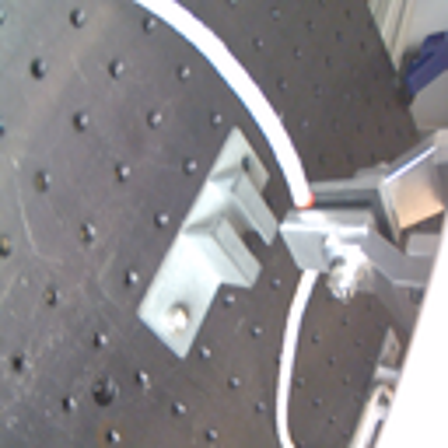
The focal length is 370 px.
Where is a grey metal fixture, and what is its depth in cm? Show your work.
Pixel: (208, 246)
Opposite edges: (179, 227), (257, 267)
Size in pixels = √((257 − 179)² + (267 − 227)²) = 88 px
Actual size ≈ 3.7 cm
Distance from the camera = focal length × actual size / size in pixels = 370 × 3.7 / 88 = 15.6 cm
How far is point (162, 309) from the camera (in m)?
0.16
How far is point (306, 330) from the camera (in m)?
0.23
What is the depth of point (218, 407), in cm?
18.4
